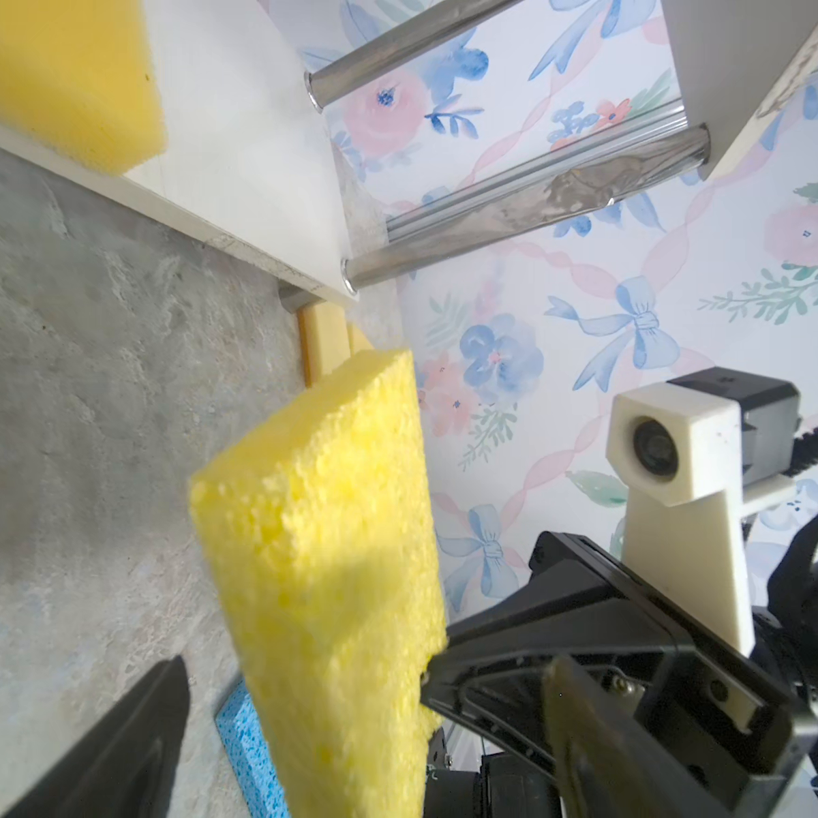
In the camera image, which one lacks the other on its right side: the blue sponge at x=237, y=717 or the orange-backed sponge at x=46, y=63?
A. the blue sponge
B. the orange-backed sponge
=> A
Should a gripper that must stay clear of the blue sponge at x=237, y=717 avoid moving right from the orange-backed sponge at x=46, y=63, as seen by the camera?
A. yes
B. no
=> A
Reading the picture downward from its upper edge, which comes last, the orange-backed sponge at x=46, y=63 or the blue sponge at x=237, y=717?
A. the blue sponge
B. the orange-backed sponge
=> A
